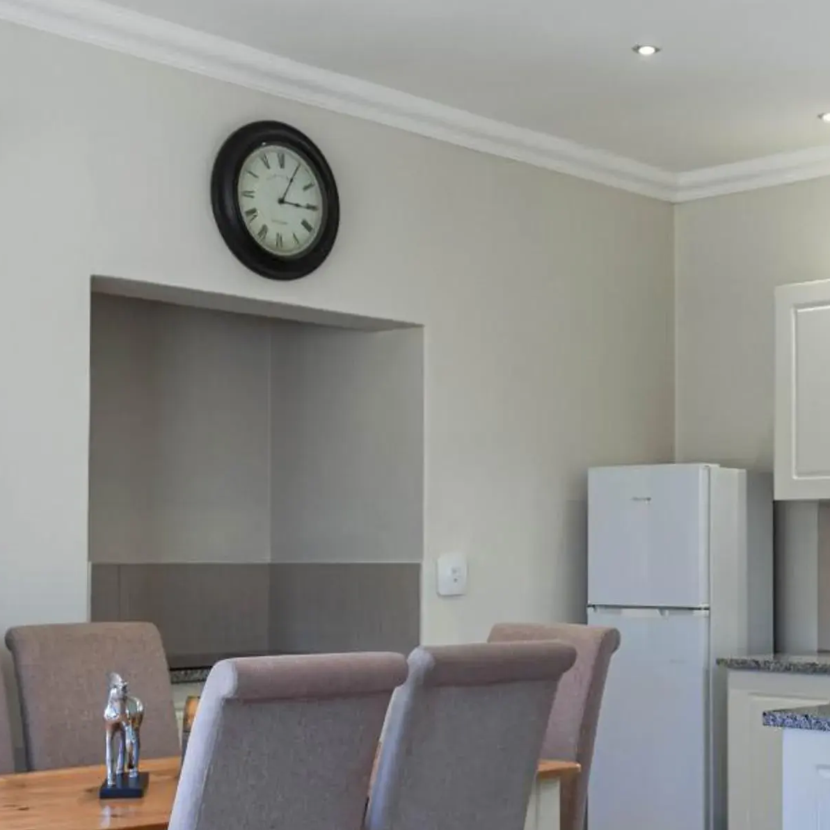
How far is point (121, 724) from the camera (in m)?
3.010
